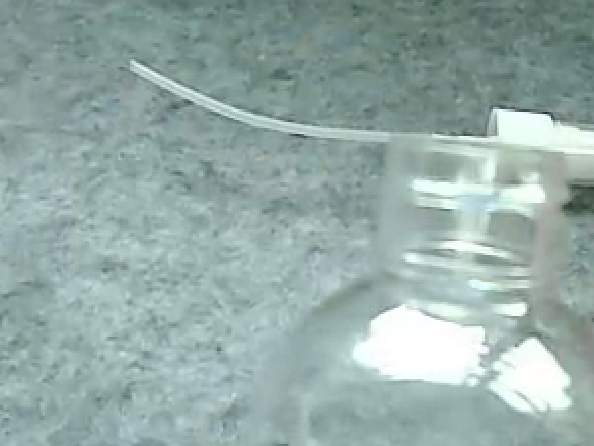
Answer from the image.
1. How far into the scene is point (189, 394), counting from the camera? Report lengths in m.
0.233m
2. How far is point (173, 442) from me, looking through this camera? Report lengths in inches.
8.9in
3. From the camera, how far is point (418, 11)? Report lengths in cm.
32.6cm
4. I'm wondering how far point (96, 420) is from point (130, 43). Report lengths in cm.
14.2cm
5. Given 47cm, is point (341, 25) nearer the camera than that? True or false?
True
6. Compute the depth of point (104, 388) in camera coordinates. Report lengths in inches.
9.3in
